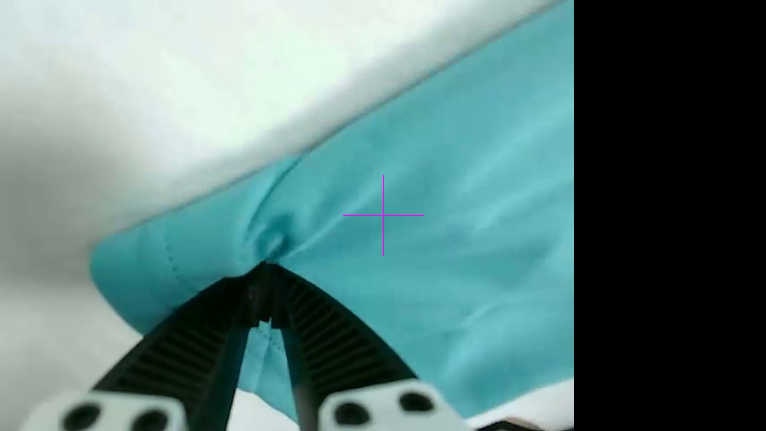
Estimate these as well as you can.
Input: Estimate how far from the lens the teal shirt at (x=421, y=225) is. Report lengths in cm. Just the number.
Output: 12.5
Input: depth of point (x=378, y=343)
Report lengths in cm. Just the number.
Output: 9.3
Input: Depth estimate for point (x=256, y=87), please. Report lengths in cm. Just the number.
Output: 10.7
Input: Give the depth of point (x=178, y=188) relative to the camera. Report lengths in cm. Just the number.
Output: 12.0
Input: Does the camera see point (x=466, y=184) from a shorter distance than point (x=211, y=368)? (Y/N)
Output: N
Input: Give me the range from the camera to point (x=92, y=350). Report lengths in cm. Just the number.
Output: 15.0
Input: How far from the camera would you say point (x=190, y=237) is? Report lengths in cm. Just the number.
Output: 12.1
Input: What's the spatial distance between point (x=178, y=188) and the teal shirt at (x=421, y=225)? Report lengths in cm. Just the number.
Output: 7.4
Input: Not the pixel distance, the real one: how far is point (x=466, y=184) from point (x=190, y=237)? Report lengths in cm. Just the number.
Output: 8.3
